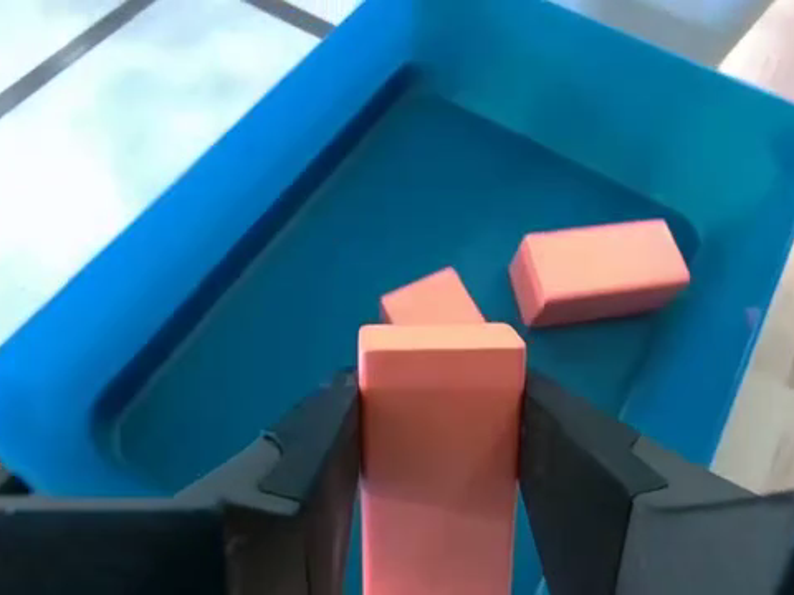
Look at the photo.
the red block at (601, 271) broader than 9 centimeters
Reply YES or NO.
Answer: NO
